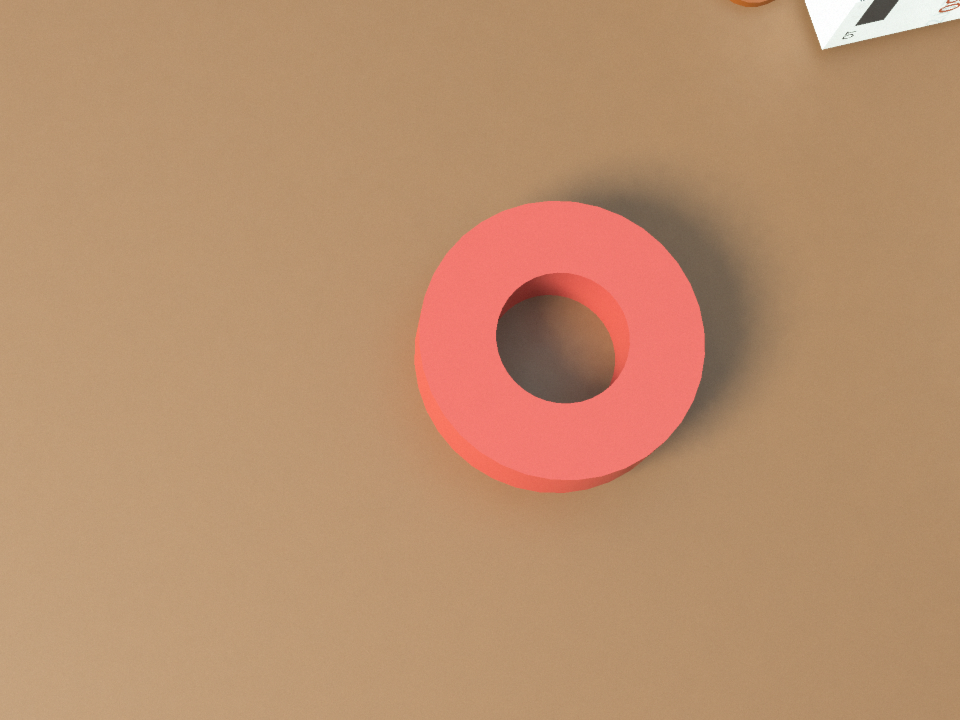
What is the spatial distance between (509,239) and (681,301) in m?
0.044

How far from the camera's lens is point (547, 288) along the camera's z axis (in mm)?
379

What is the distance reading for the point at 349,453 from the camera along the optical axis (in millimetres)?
371

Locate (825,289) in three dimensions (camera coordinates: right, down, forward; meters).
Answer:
(0.088, -0.018, 0.393)

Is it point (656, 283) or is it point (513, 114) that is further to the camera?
point (513, 114)

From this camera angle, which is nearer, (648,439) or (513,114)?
(648,439)

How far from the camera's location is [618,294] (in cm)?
36.7

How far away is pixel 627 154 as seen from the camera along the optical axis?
1.301 ft

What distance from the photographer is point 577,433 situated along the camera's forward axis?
358mm

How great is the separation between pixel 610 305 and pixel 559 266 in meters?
0.016

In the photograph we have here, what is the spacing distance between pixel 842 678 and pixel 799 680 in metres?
0.011

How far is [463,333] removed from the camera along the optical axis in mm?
361

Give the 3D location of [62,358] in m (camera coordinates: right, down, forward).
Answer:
(-0.100, 0.000, 0.369)

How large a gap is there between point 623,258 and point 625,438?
0.145 feet

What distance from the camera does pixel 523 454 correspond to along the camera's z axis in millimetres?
355

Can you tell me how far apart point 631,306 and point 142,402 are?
0.119m

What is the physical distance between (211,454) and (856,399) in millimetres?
161

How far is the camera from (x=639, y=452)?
35.8 centimetres

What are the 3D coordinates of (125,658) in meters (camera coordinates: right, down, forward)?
(-0.082, 0.069, 0.354)

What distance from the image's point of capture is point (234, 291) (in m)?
0.378
